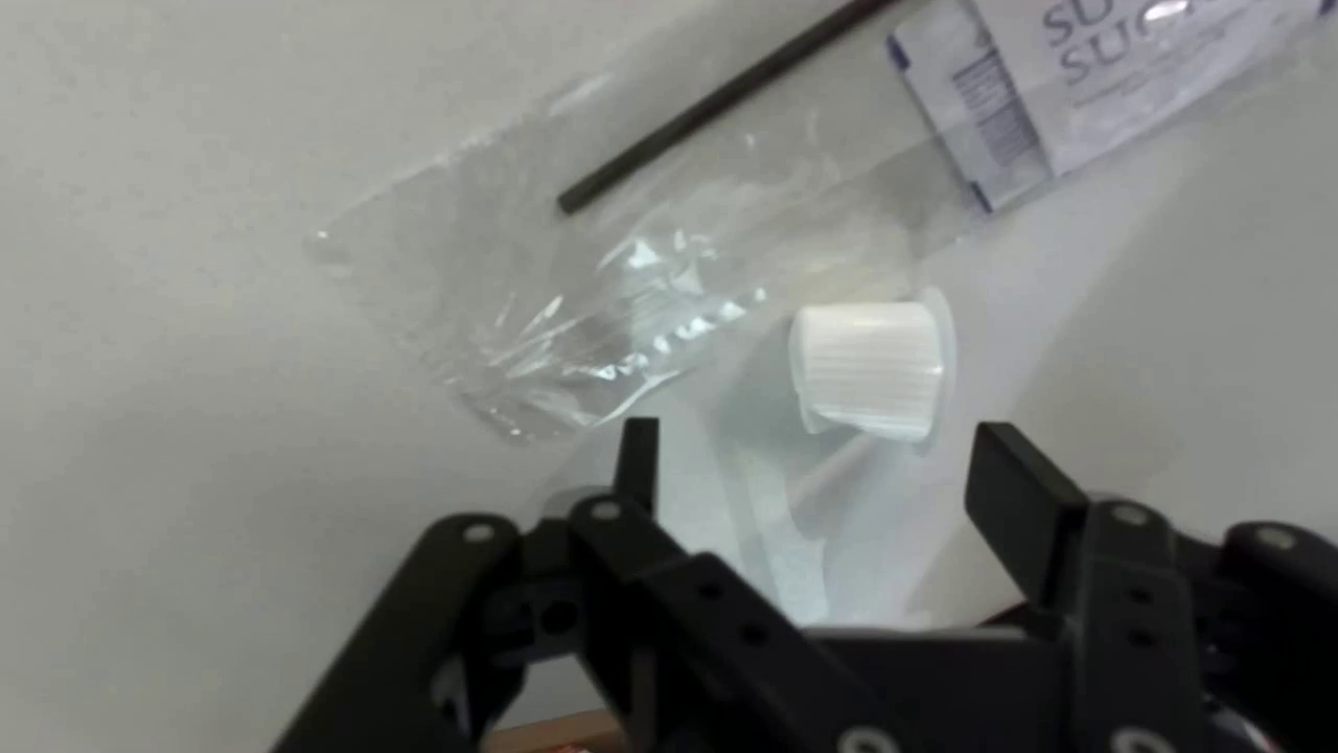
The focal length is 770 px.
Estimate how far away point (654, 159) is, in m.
0.138
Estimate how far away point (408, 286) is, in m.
0.147
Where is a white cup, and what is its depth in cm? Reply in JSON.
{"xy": [874, 367], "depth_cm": 14.8}
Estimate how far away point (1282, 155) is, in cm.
16.0
